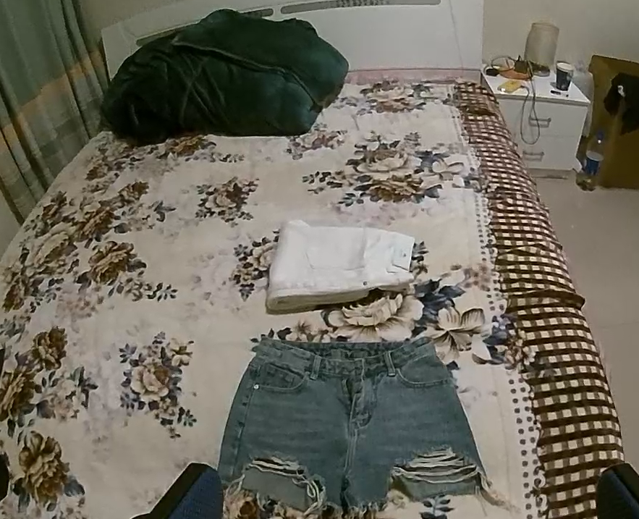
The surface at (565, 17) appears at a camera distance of 165.1cm.
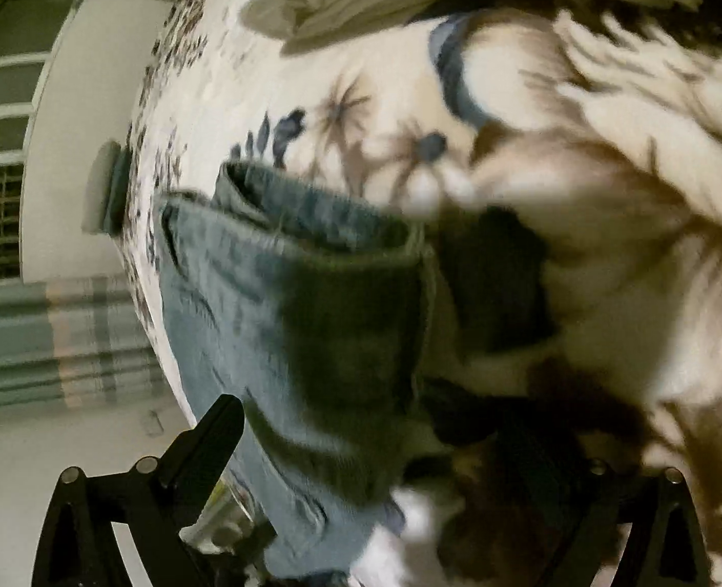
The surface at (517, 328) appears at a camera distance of 8.9cm.
